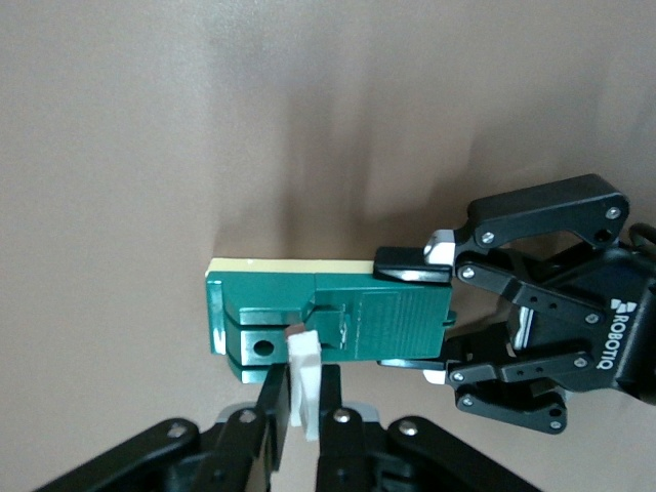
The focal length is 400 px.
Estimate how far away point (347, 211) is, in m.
0.201
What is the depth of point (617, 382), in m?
0.191
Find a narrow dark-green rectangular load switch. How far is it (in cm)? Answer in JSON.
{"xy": [367, 318], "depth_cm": 19.2}
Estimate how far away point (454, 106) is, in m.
0.184
